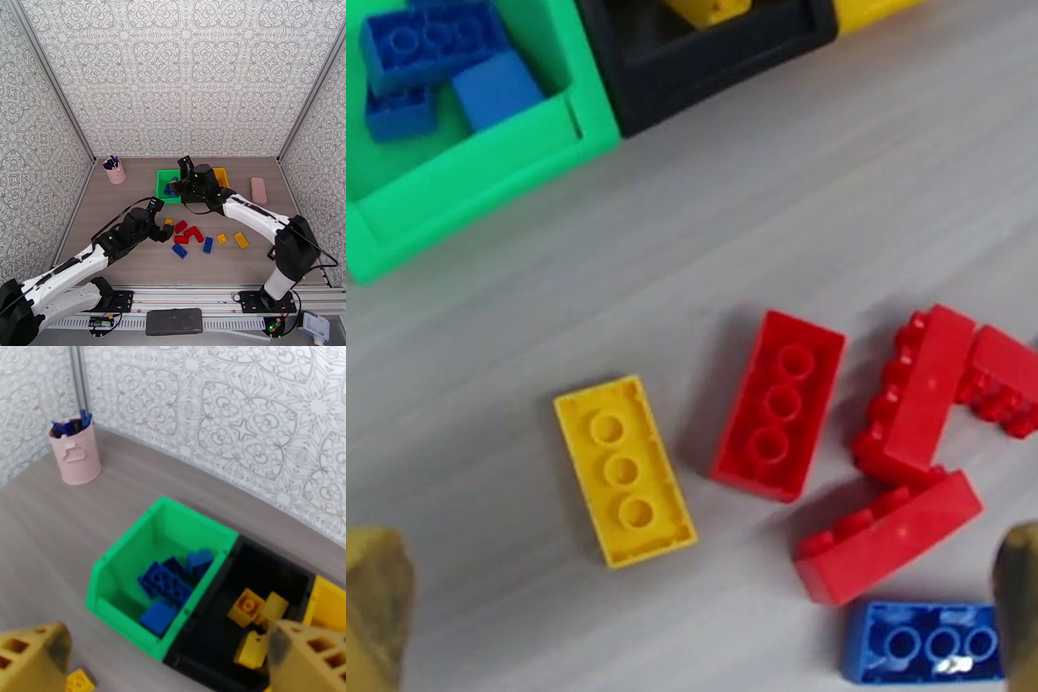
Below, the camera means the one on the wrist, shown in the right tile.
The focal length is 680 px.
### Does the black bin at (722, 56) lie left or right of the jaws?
right

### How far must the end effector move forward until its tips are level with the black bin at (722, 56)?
9.0in

